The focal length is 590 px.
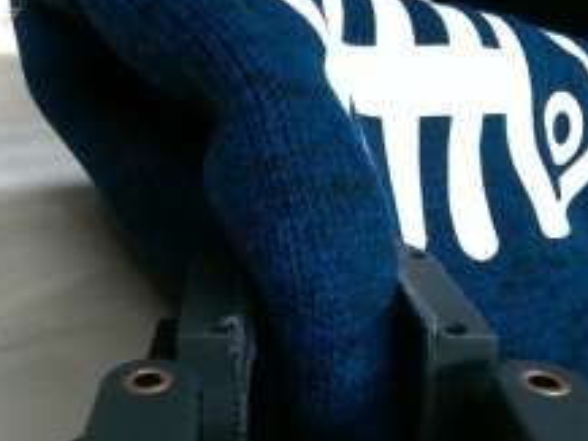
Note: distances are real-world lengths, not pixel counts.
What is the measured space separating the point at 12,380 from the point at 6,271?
0.078ft

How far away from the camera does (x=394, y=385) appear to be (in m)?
0.083

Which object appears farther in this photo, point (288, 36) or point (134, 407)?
point (288, 36)

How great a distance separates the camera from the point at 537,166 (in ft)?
0.576

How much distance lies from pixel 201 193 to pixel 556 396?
60 mm

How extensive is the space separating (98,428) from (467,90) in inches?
4.92

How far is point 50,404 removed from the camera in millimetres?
113

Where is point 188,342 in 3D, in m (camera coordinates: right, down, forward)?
(-0.014, 0.015, 0.073)

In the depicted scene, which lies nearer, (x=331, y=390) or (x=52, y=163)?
(x=331, y=390)

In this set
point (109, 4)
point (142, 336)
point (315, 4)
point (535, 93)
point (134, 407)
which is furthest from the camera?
point (535, 93)

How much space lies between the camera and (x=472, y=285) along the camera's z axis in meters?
0.151

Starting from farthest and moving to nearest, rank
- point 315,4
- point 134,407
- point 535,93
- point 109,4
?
point 535,93
point 315,4
point 109,4
point 134,407

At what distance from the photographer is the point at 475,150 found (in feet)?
0.512

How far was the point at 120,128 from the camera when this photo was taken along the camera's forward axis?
10.0cm

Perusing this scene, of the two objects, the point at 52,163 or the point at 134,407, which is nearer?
the point at 134,407

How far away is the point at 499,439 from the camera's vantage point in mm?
67

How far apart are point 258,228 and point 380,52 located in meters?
0.066

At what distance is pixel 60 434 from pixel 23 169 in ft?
0.207

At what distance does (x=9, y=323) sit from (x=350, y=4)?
0.096 metres

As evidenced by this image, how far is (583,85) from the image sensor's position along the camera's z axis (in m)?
0.190

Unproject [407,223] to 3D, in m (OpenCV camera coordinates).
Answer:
(0.025, 0.001, 0.135)

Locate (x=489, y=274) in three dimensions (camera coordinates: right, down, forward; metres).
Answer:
(0.051, 0.014, 0.157)

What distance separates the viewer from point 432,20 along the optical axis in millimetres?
144
